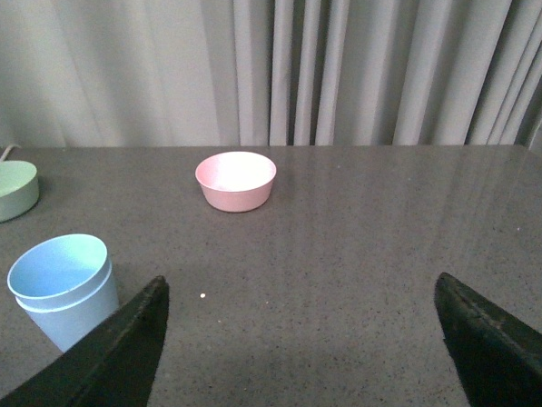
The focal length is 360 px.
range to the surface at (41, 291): 31.7cm
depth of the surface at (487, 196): 55.8cm
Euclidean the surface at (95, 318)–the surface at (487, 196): 55.7cm
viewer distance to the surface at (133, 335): 7.7cm
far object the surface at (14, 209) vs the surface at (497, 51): the surface at (497, 51)
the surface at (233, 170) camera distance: 58.6cm
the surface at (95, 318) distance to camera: 30.8cm
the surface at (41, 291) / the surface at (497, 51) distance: 73.5cm
